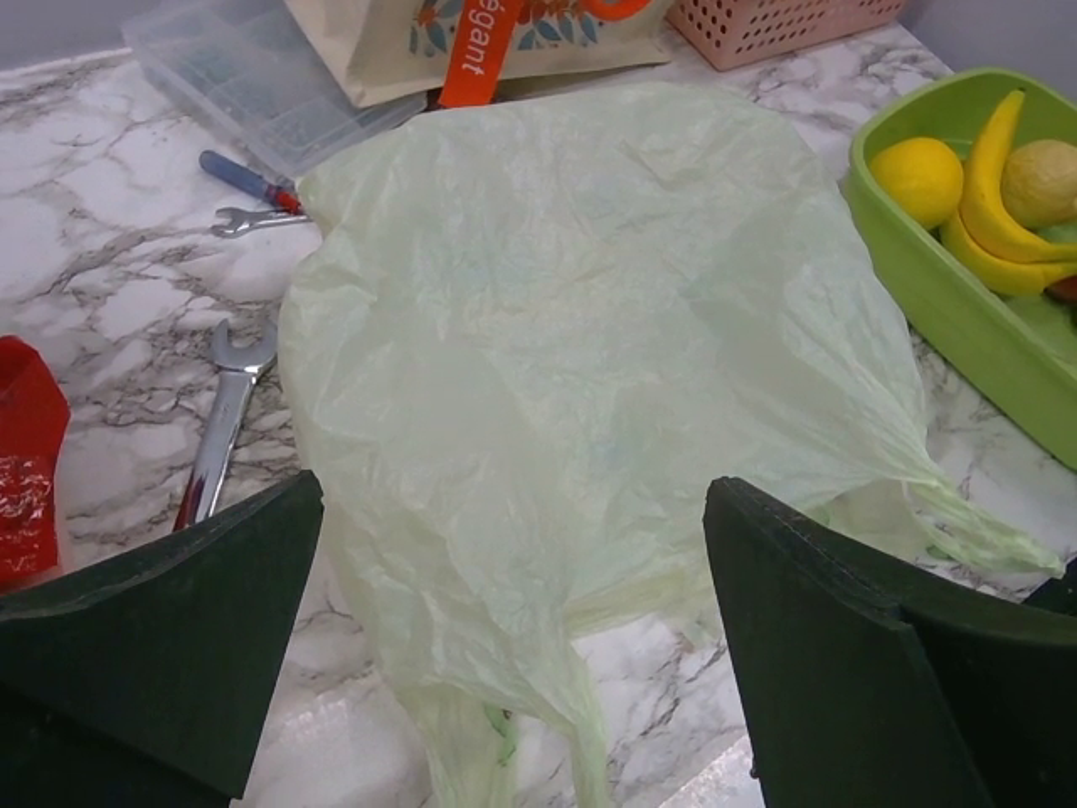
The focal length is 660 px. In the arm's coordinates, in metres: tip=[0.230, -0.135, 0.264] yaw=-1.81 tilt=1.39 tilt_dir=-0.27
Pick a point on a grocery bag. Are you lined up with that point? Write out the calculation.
Grocery bag: at (578, 307)
Where the gripper would land if lowered straight down: (474, 633)
Error right in the picture ≈ 0.059 m
Error up in the picture ≈ 0.210 m
Picture right, in the arm's axes = (cos(yaw), sin(yaw)) = (cos(-1.81), sin(-1.81)) = (-0.237, -0.972)
Picture up, in the arm's axes = (-sin(yaw), cos(yaw)) = (0.972, -0.237)
Move = error right * picture right + error up * picture up = 0.059 * (-0.237, -0.972) + 0.210 * (0.972, -0.237) = (0.190, -0.107) m
New position = tip + move = (0.230, -0.135) + (0.190, -0.107) = (0.420, -0.242) m
Length of the move = sqrt(0.190^2 + (-0.107)^2) = 0.218 m
Lined up (within 0.02 m)? 0.218 >= 0.02, so no
